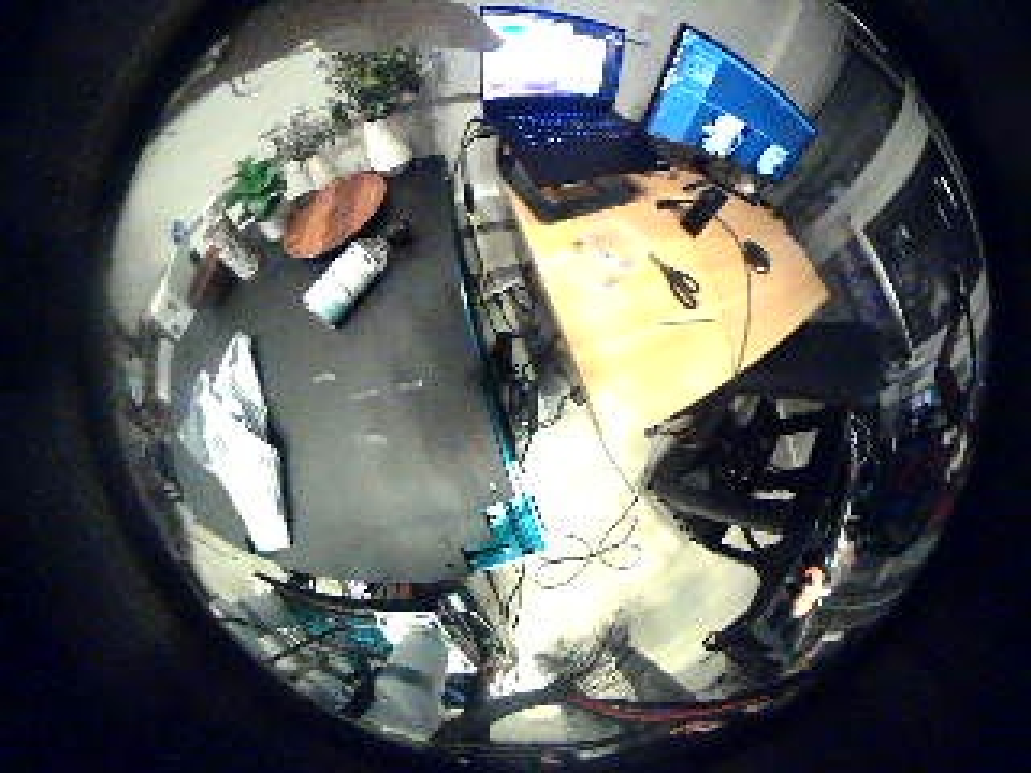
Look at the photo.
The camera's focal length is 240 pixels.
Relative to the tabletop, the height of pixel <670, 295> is 0.0 centimetres.
